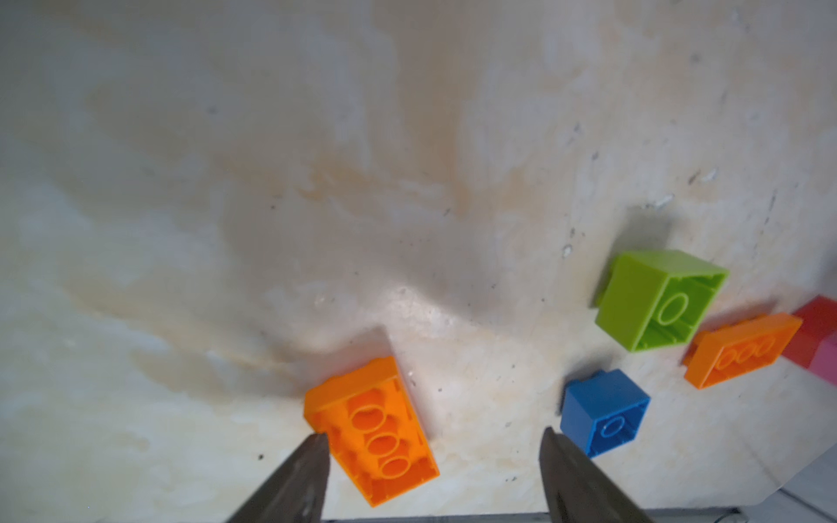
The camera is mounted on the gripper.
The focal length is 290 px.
Prompt: What's the distance from my viewpoint to the upturned orange oblong brick?
Response: roughly 10.2 cm

Prompt: In order to align with the upturned orange oblong brick, should the arm translate left or right?
Response: left

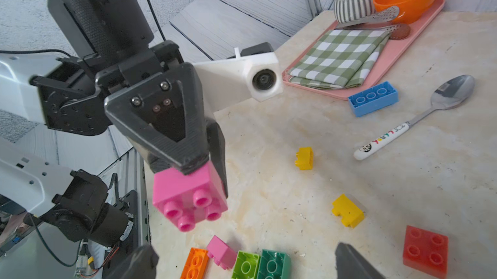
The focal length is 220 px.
Prompt: What's the distance from my viewpoint to the pink brick seen at (x=190, y=198)?
Response: roughly 10.9 cm

Prompt: In order to align with the pink brick seen at (x=190, y=198), should the arm translate left or right?
Response: left

